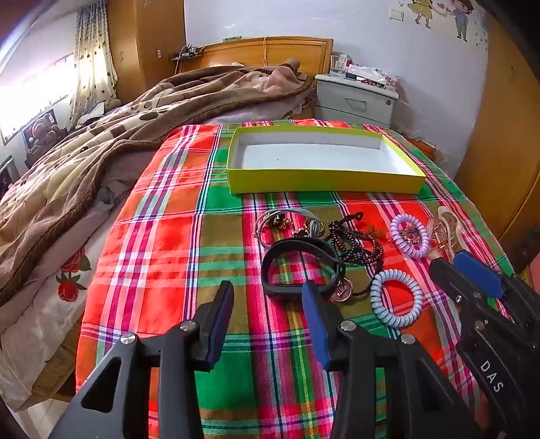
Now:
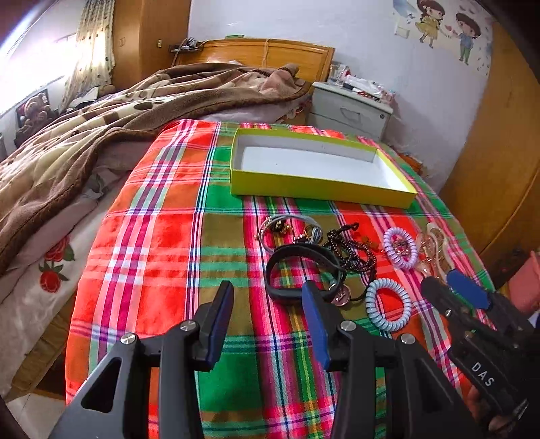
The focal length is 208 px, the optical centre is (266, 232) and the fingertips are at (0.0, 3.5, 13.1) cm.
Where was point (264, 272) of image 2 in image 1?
[261, 269]
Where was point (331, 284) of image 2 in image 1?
[332, 279]
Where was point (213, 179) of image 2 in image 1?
[214, 180]
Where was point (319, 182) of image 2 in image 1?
[321, 174]
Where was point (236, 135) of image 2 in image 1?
[235, 135]
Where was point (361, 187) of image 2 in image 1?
[367, 174]
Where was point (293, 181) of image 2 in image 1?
[294, 174]
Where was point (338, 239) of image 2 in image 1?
[339, 231]
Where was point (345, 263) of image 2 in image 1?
[347, 256]
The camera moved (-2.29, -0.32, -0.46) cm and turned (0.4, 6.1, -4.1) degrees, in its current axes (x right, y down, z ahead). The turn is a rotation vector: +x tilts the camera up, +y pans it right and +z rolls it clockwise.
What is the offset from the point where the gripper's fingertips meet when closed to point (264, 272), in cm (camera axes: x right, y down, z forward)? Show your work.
Same point in image 1: (261, 269)
Lens distortion: small
With the camera's turn undone = (261, 269) rotated by (-0.4, -6.1, 4.1) degrees = (236, 270)
Parallax in x = 236 - 264 = -28 px
Pixels from centre = 236 - 266 = -30 px
Depth = (focal length * move right - pixels from centre * move ahead) / parallax = (208 * (-2.29) - (-30) * (-0.46)) / (-28) = (-476.32 - 13.8) / (-28) = -490.12 / (-28) = 17.5 cm
Right of the camera = (x - centre x) * depth / focal length = (264 - 266) * 17.5 / 208 = -0.2 cm
Down from the camera = (y - centre y) * depth / focal length = (272 - 232) * 17.5 / 208 = 3.4 cm
From the fingertips = (right, down, depth) - fingertips = (-0.2, 3.4, 17.5) - (0.0, 3.5, 13.1) = (-0.2, -0.1, 4.4) cm
Between the fingers? no
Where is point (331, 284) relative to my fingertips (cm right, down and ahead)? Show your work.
Same point in image 1: (332, 279)
Lens distortion: small
With the camera's turn undone = (332, 279) rotated by (-0.4, -6.1, 4.1) degrees = (305, 283)
Parallax in x = 305 - 331 = -26 px
Pixels from centre = 305 - 266 = 39 px
Depth = (focal length * move right - pixels from centre * move ahead) / parallax = (208 * (-2.29) - 39 * (-0.46)) / (-26) = (-476.32 - (-17.94)) / (-26) = -458.38 / (-26) = 17.6 cm
Right of the camera ~ 5.8 cm
Down from the camera ~ 4.7 cm
From the fingertips = (right, down, depth) - fingertips = (5.8, 4.7, 17.6) - (0.0, 3.5, 13.1) = (5.8, 1.2, 4.5) cm
Between the fingers? no
